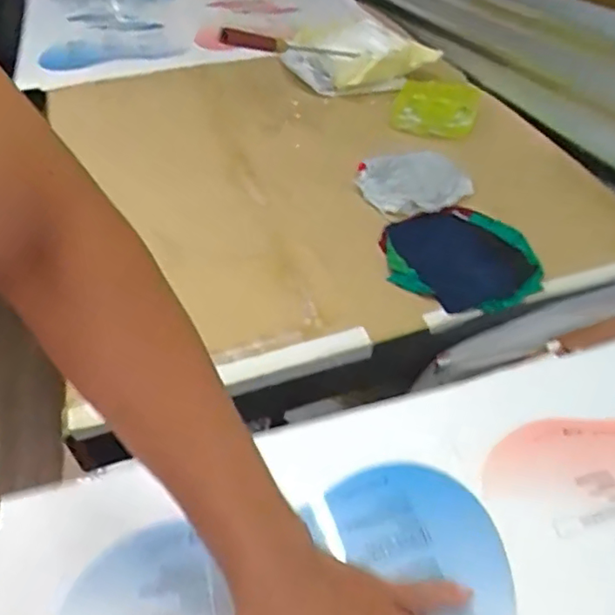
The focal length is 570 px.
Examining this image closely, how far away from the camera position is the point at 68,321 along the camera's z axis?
0.289 meters

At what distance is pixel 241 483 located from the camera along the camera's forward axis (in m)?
0.310

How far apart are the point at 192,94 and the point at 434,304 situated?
27.29 inches

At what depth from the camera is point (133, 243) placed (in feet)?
0.994

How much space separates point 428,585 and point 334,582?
0.080 meters

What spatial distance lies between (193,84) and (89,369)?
0.909 m

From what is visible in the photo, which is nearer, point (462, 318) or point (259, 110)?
point (462, 318)

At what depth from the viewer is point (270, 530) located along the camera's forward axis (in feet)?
1.054

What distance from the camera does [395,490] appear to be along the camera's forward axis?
1.416ft

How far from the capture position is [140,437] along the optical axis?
1.019 feet

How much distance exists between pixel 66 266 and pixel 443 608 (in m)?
0.310

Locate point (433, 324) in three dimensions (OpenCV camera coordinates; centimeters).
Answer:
(13.4, 1.8, 61.0)

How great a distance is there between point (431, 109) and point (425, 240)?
1.160ft

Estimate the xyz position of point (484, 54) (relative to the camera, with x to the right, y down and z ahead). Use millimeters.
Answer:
(301, -430, 972)

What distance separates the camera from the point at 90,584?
39.4 cm

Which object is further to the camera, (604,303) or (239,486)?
(604,303)

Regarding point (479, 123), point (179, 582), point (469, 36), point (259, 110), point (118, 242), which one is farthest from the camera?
point (469, 36)

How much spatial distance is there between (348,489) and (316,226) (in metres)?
0.368

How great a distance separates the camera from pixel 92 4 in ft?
3.964

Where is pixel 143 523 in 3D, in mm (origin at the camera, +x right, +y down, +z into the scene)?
(-119, 157, 415)

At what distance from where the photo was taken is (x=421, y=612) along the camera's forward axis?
367 mm

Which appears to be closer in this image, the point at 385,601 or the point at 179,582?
the point at 385,601

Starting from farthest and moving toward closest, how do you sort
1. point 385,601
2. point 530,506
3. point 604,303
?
point 604,303, point 530,506, point 385,601
